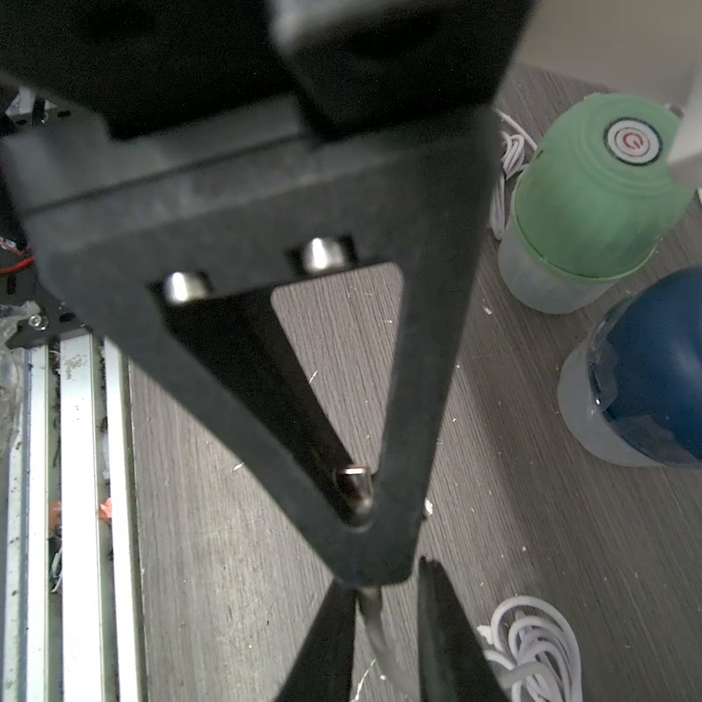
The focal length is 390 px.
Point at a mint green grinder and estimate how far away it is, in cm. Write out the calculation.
Position in the image: (599, 203)
Endpoints: (532, 159), (655, 250)
Span in pixels = sqrt((655 - 532)^2 + (250 - 159)^2) = 153 px
True span ≈ 7.8 cm
Distance = focal length * true span / span in pixels = 390 * 7.8 / 153 = 19.9 cm
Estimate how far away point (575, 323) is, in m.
0.29
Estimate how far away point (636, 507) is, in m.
0.25
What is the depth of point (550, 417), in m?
0.27
